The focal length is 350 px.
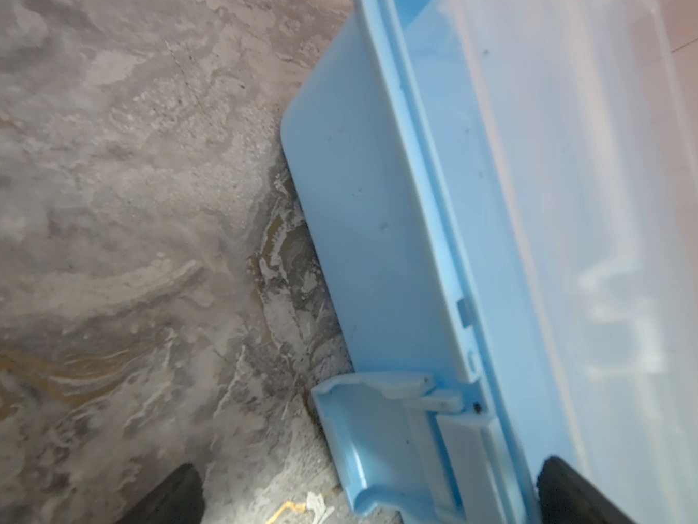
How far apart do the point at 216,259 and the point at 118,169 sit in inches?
1.49

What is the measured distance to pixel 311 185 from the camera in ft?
0.444

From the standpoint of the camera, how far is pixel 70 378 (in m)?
0.098

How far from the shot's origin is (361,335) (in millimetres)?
132

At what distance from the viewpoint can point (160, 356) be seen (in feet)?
0.362

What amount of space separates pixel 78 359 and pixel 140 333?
0.61 inches

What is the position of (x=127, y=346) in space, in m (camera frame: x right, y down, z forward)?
(-0.066, 0.024, 0.106)

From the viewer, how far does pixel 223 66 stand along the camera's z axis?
140 mm

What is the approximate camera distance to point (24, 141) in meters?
0.103

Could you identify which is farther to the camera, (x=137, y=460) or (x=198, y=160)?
(x=198, y=160)

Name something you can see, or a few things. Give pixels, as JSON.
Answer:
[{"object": "blue latch", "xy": [392, 445]}]

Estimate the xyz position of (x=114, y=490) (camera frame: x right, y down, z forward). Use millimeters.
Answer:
(-65, 60, 98)

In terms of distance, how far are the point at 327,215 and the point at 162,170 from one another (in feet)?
0.184

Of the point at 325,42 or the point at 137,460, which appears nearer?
the point at 137,460

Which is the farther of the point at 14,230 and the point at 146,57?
the point at 146,57

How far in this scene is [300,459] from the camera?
5.06 inches

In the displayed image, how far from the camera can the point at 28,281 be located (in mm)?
98

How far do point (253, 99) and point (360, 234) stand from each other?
7.1cm
